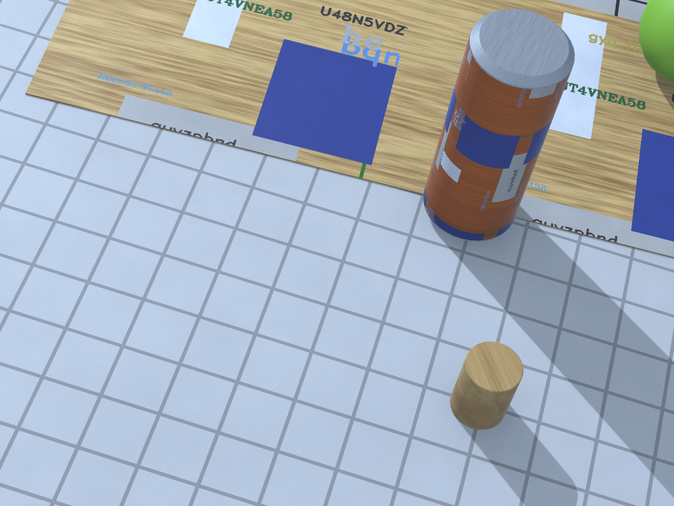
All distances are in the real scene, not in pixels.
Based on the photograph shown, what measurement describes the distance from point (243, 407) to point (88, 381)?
0.08 meters

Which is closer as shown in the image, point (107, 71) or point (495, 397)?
point (495, 397)

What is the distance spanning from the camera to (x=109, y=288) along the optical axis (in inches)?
29.62

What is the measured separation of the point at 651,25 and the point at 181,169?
29.6cm

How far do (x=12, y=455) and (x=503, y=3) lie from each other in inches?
16.92

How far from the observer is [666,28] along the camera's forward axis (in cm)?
85.5

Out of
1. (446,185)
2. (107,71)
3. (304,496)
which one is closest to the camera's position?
(304,496)

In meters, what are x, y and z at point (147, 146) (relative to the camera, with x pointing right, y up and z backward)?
(-0.106, 0.060, -0.811)

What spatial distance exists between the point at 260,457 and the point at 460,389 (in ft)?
0.34

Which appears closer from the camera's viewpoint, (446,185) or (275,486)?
(275,486)

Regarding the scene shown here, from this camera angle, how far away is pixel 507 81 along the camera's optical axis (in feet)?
2.28

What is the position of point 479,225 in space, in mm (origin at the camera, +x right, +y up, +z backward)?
(78, 15, -785)

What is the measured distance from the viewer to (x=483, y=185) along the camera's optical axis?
29.79 inches

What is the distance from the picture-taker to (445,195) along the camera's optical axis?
0.78 meters

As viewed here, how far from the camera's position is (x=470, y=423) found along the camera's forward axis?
2.390 ft

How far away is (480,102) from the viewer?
714mm

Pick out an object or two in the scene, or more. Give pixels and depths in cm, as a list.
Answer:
- cylinder (486, 385): 70.3 cm

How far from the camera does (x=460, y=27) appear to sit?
89.9cm
